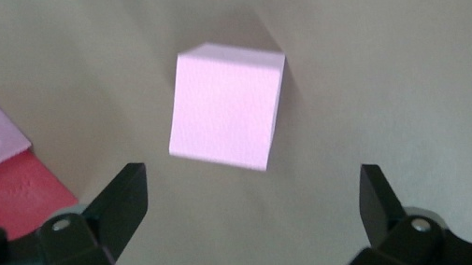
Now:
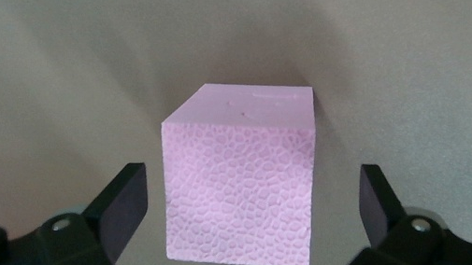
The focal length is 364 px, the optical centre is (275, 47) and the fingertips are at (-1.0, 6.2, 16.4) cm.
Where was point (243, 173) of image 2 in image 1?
[229, 97]
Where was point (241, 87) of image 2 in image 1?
[233, 48]
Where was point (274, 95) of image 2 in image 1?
[256, 55]
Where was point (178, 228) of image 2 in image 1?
[179, 131]
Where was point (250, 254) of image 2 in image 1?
[226, 154]
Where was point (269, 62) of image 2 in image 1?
[255, 33]
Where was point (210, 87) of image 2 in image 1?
[210, 45]
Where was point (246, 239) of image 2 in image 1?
[225, 143]
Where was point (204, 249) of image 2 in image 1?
[195, 147]
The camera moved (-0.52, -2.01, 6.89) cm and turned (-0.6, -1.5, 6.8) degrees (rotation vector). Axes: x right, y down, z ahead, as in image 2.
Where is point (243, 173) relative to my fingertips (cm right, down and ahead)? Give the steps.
Match in image 1: (229, 97)
Lens distortion: small
Without the rotation = (229, 97) rotated by (0.6, 1.5, -6.8) degrees = (245, 98)
Disparity in y = 98 - 173 = -75 px
Pixels from centre = 98 - 47 = 51 px
Depth = (focal length · move down - pixels from centre · move ahead) / disparity = (364 · (-2.01) - 51 · 6.89) / (-75) = (-731.64 - 351.39) / (-75) = -1083.03 / (-75) = 14.4 cm
Right of the camera = (x - centre x) · depth / focal length = (243 - 275) · 14.4 / 364 = -1.3 cm
Down from the camera = (y - centre y) · depth / focal length = (173 - 47) · 14.4 / 364 = 5.0 cm
From the fingertips = (right, down, depth) - fingertips = (-1.3, 5.0, 14.4) - (-1.0, 6.2, 16.4) = (-0.3, -1.2, -2.0) cm
Between the fingers? maybe
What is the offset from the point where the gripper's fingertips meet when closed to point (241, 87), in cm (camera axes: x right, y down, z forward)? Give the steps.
Match in image 1: (233, 48)
Lens distortion: small
Without the rotation = (233, 48) rotated by (0.6, 1.5, -6.8) degrees = (243, 49)
Disparity in y = 49 - 87 = -38 px
Pixels from centre = 49 - 47 = 2 px
Depth = (focal length · move down - pixels from centre · move ahead) / disparity = (364 · (-2.01) - 2 · 6.89) / (-38) = (-731.64 - 13.78) / (-38) = -745.42 / (-38) = 19.6 cm
Right of the camera = (x - centre x) · depth / focal length = (241 - 275) · 19.6 / 364 = -1.8 cm
Down from the camera = (y - centre y) · depth / focal length = (87 - 47) · 19.6 / 364 = 2.2 cm
From the fingertips = (right, down, depth) - fingertips = (-1.8, 2.2, 19.6) - (-1.0, 6.2, 16.4) = (-0.8, -4.0, 3.2) cm
Between the fingers? no
